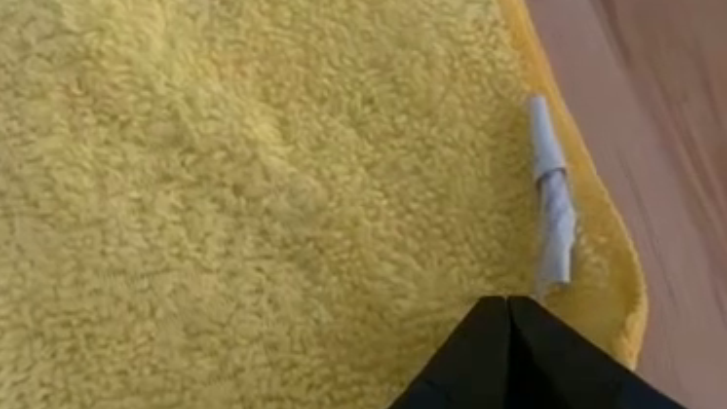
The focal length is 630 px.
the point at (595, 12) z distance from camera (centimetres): 12.1
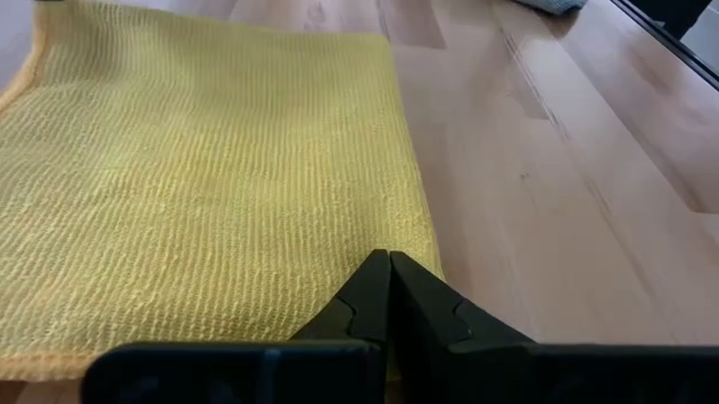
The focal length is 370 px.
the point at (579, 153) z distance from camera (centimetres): 16.5
